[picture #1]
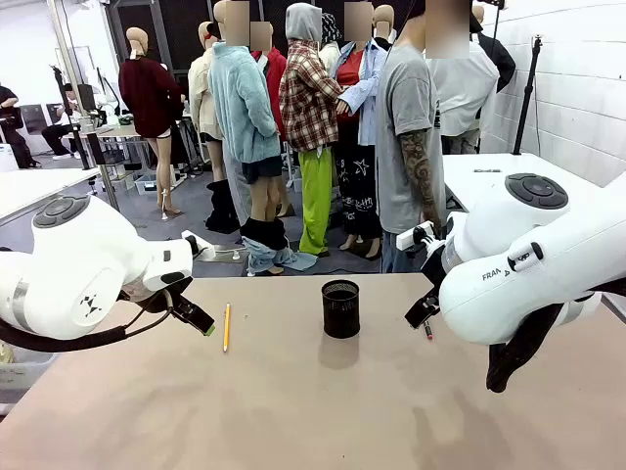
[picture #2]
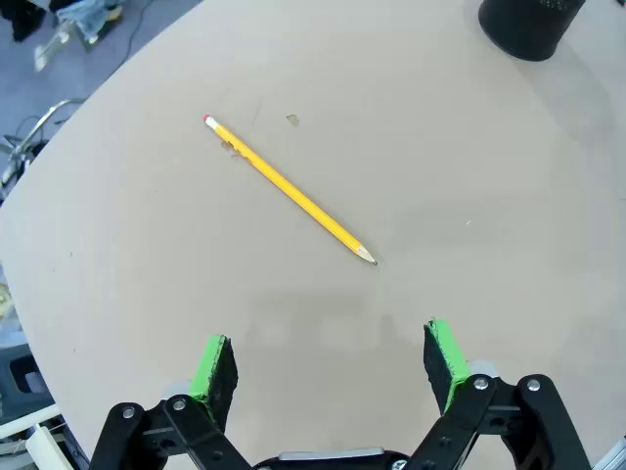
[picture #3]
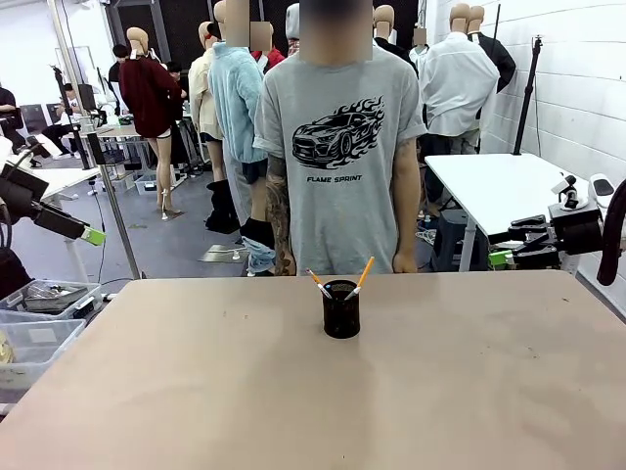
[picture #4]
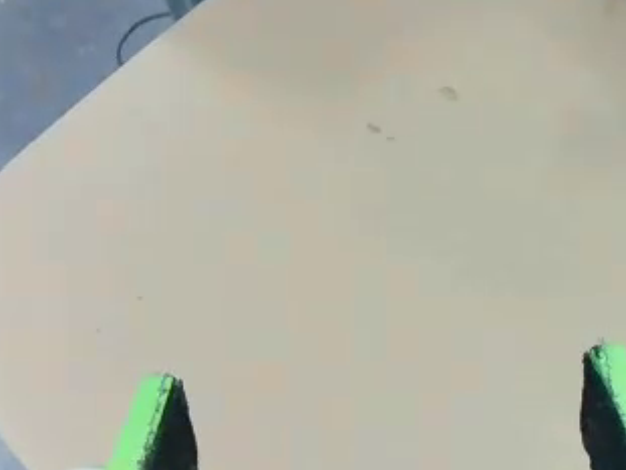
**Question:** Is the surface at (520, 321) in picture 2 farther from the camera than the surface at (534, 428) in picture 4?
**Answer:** no

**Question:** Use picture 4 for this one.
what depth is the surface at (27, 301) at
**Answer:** 46 cm

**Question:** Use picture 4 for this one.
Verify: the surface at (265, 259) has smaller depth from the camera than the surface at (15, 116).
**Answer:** yes

